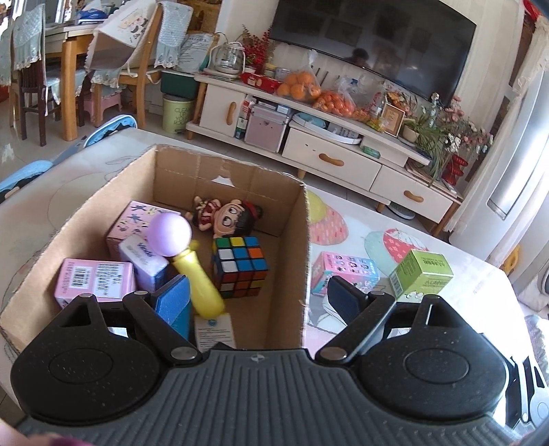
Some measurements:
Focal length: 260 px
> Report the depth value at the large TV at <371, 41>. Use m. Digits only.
1.078
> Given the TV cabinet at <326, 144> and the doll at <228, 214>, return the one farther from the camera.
TV cabinet
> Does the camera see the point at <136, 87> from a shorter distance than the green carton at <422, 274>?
no
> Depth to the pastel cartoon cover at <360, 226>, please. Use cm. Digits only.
45.6
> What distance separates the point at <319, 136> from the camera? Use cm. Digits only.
125.0
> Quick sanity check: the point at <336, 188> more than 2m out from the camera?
no
